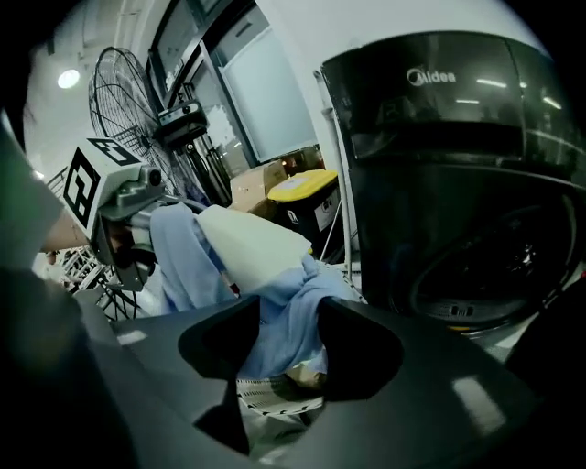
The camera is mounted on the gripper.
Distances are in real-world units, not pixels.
the spot at pixel (307, 118) → the spot at pixel (398, 175) length	123.1 cm
the spot at pixel (307, 118) distance to camera	97.7 cm
more distant of the spot at pixel (228, 193) / the spot at pixel (293, 138)	the spot at pixel (228, 193)
more distant of the spot at pixel (253, 148) / the spot at pixel (362, 208)	the spot at pixel (253, 148)
the spot at pixel (398, 175) z distance from camera	12.5 cm
lens-to-spot at pixel (228, 140) distance	148.2 cm
measured distance the spot at pixel (293, 138) to the spot at pixel (362, 208)	128.9 cm
